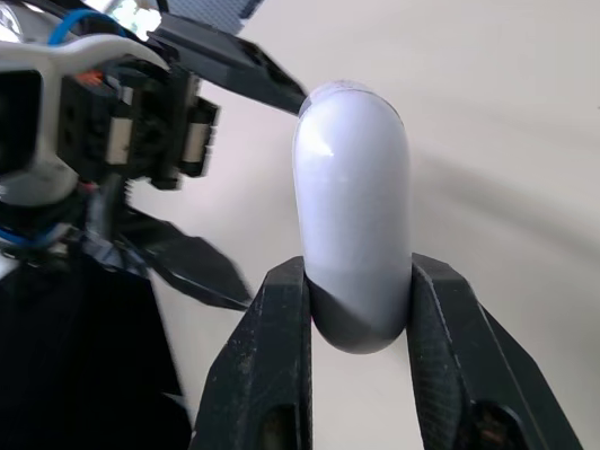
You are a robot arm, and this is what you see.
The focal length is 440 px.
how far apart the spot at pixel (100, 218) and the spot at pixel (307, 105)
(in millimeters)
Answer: 125 mm
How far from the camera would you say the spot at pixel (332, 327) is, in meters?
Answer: 0.082 m
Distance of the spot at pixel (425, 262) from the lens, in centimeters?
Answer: 8.6 cm
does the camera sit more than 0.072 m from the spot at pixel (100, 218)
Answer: yes
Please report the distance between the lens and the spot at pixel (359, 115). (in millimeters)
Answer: 75 mm
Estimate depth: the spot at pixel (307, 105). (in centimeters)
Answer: 8.5 cm
